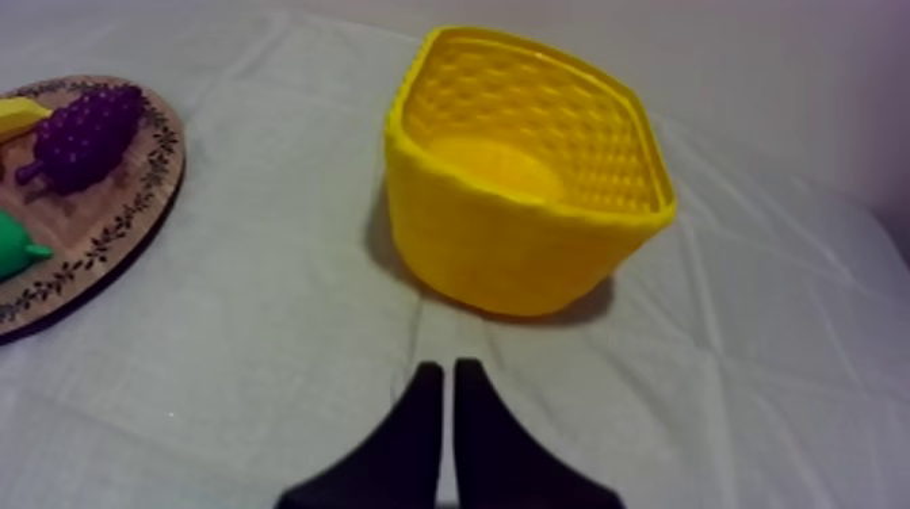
**If the robot shifts sideways to the camera's left, does it go away from or toward the banana?
A: toward
B: away from**
A

**Does a rightward nudge carry the banana away from the centre or toward the centre of the image?
A: toward the centre
B: away from the centre**
A

